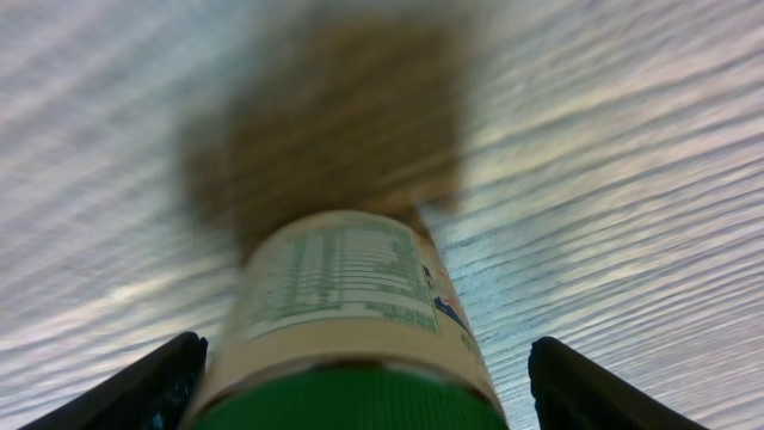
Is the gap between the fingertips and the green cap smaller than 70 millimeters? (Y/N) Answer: Y
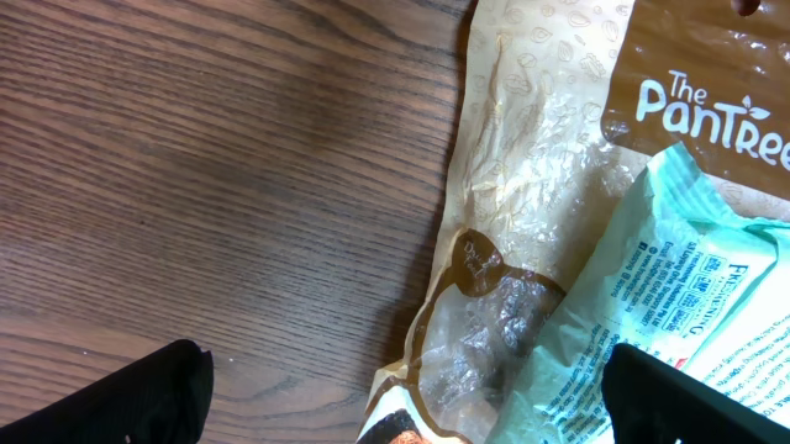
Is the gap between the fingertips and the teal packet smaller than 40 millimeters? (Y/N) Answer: N
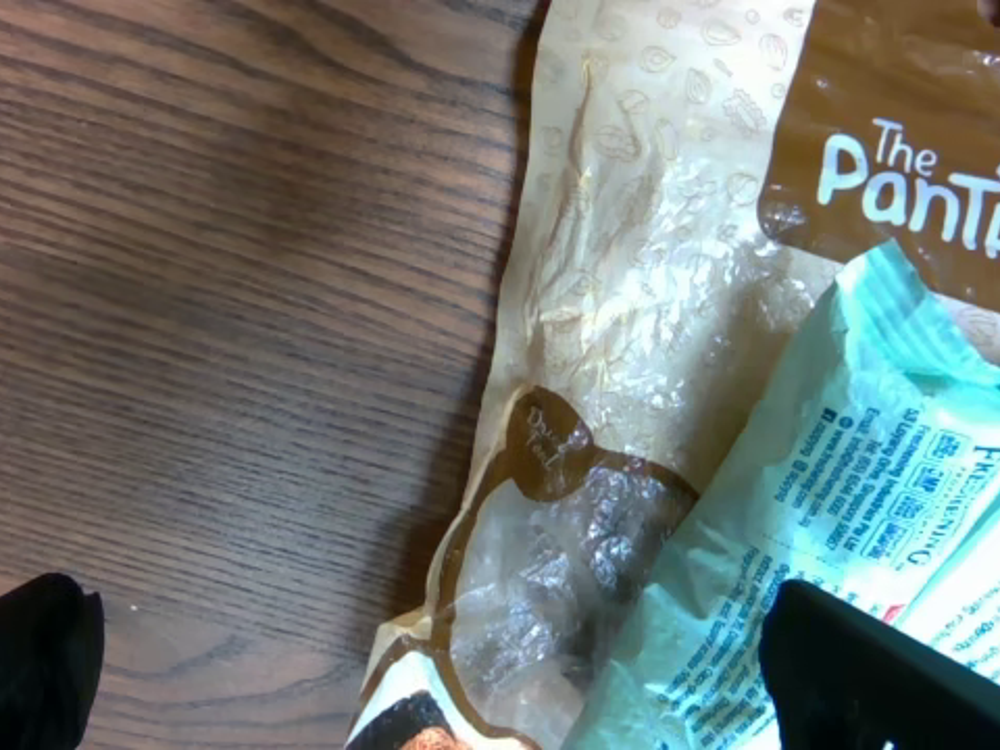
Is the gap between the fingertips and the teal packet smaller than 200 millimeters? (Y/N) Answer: Y
